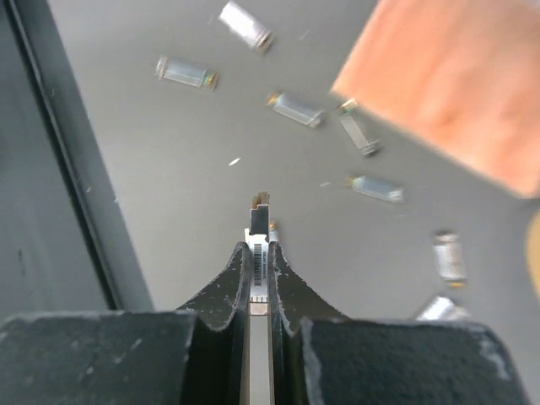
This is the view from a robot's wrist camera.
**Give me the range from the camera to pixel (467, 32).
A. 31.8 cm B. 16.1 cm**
A.

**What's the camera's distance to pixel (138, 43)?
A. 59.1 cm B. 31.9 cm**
B.

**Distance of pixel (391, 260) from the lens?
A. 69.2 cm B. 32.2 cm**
B.

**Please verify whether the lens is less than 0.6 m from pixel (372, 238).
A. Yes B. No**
A.

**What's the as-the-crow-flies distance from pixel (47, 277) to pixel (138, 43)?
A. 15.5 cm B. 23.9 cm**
B.

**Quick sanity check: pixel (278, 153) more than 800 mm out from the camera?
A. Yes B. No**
B.

